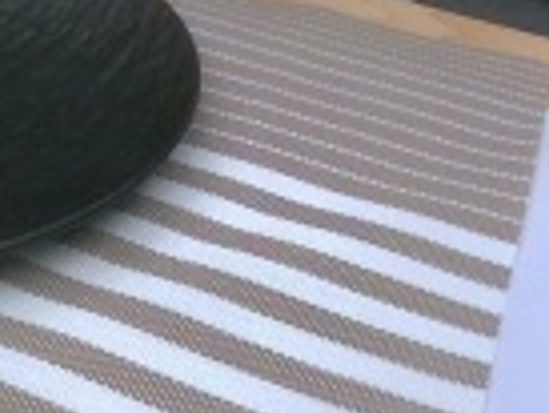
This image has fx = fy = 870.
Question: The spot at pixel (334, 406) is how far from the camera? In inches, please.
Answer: It's about 9.8 inches away.

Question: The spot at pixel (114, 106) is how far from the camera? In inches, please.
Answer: It's about 12.6 inches away.

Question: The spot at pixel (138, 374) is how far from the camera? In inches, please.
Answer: It's about 9.8 inches away.

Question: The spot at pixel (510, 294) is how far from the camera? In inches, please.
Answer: It's about 11.4 inches away.

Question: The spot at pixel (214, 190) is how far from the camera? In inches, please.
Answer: It's about 12.3 inches away.

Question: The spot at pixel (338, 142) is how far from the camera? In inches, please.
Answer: It's about 13.5 inches away.

